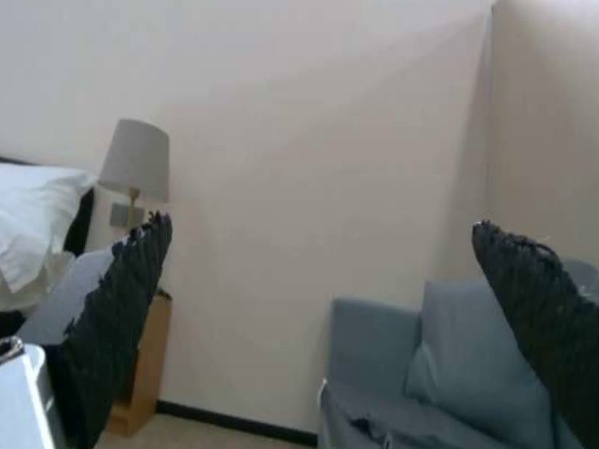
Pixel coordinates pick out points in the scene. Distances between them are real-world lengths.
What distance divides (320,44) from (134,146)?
1.101 m

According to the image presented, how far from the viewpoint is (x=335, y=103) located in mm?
2034

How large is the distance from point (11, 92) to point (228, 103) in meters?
1.223

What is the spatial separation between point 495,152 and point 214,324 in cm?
162.5

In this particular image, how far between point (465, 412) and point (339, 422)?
53.6 cm

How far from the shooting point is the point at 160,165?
171.0 cm

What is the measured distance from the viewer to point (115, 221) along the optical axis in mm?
1917

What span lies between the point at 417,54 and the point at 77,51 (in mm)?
1941

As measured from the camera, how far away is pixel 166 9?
2053 mm

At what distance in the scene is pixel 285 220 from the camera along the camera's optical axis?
1.950 metres

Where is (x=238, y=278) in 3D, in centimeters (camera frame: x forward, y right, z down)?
(190.3, -32.3, 21.4)

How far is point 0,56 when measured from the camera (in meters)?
1.998

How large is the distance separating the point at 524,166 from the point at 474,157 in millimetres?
365

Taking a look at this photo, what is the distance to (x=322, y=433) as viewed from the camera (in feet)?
4.345

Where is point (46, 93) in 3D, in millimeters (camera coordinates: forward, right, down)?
(1988, -1427, -553)

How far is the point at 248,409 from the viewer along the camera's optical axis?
71.57 inches

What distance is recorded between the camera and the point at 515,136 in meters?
1.762

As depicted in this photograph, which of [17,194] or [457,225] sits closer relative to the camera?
[17,194]

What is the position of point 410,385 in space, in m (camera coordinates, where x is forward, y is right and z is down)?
(1.613, 0.493, 0.540)

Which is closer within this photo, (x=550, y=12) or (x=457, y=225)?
(x=550, y=12)
